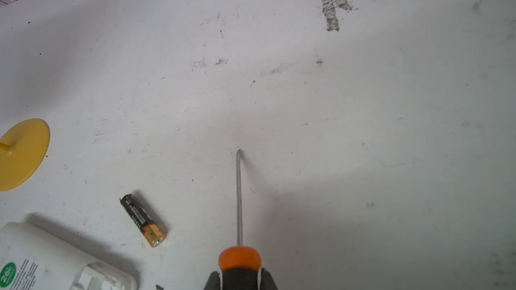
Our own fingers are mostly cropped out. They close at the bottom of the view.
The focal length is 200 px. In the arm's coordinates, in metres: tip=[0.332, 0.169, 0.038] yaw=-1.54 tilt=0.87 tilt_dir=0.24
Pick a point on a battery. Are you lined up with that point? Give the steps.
Battery: at (144, 222)
Going straight down, the gripper lands at: (238, 281)
Error right in the image ≈ -0.072 m
Error up in the image ≈ 0.030 m
Image right, in the arm's axes = (cos(yaw), sin(yaw)) = (cos(-1.54), sin(-1.54)) = (0.031, -1.000)
Image up, in the arm's axes = (-sin(yaw), cos(yaw)) = (1.000, 0.031)
Move = error right · image right + error up · image up = -0.072 · (0.031, -1.000) + 0.030 · (1.000, 0.031) = (0.028, 0.073) m
Goal = tip + move = (0.332, 0.169) + (0.028, 0.073) = (0.360, 0.242) m
Distance to move = √(0.028² + 0.073²) = 0.078 m
Lined up (within 0.02 m)? 0.078 ≥ 0.02, so no
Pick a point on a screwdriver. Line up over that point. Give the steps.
Screwdriver: at (240, 261)
Going straight down, the gripper lands at: (238, 281)
Error right in the image ≈ 0.003 m
Error up in the image ≈ 0.009 m
Image right, in the arm's axes = (cos(yaw), sin(yaw)) = (cos(-1.54), sin(-1.54)) = (0.031, -1.000)
Image up, in the arm's axes = (-sin(yaw), cos(yaw)) = (1.000, 0.031)
Move = error right · image right + error up · image up = 0.003 · (0.031, -1.000) + 0.009 · (1.000, 0.031) = (0.009, -0.003) m
Goal = tip + move = (0.332, 0.169) + (0.009, -0.003) = (0.341, 0.166) m
Distance to move = √(0.009² + (-0.003)²) = 0.009 m
Already lined up (within 0.02 m)? 0.009 < 0.02, so yes
